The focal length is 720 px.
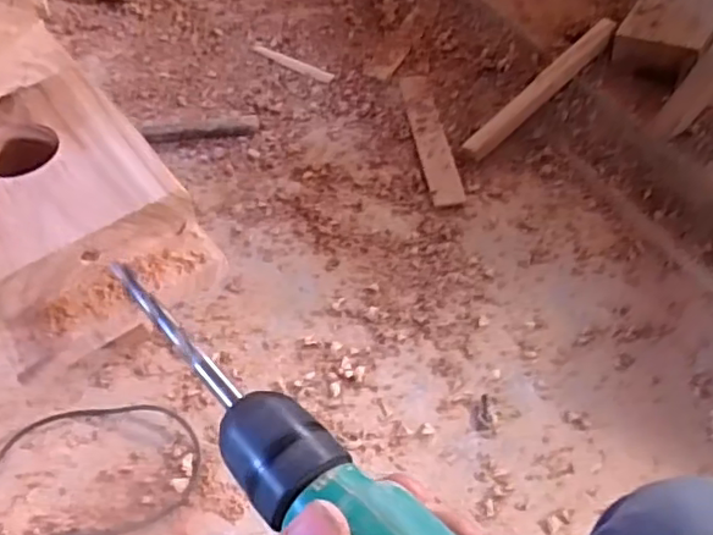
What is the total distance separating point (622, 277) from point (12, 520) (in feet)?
3.13

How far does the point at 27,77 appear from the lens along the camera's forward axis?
40.2 centimetres

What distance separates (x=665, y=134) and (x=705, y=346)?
0.37 meters

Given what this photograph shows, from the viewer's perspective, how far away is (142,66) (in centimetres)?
148.2

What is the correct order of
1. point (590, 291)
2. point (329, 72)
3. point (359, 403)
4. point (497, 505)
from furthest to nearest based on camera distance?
point (329, 72)
point (590, 291)
point (359, 403)
point (497, 505)

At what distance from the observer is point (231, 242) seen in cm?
120.4

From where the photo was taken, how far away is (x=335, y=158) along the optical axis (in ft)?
4.35

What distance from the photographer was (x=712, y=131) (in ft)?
4.00

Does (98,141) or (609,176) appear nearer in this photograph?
(98,141)

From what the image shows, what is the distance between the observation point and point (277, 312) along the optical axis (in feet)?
3.69

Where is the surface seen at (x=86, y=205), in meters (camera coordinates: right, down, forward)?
(-0.139, -0.032, 0.368)

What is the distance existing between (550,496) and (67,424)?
2.185ft

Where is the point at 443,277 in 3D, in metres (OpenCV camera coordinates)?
(0.140, 0.017, 1.150)

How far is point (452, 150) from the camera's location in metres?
1.34

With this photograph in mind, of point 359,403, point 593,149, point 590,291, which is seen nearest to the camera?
point 359,403

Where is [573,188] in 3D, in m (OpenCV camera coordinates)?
(0.381, -0.138, 1.270)

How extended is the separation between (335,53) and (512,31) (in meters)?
0.36

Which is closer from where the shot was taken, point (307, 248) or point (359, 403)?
point (359, 403)

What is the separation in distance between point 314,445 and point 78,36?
151.1 centimetres

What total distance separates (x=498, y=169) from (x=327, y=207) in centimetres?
32.3

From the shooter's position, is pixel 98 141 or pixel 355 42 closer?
pixel 98 141

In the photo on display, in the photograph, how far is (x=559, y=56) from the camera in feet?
4.45

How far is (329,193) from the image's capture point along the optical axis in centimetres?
127.5
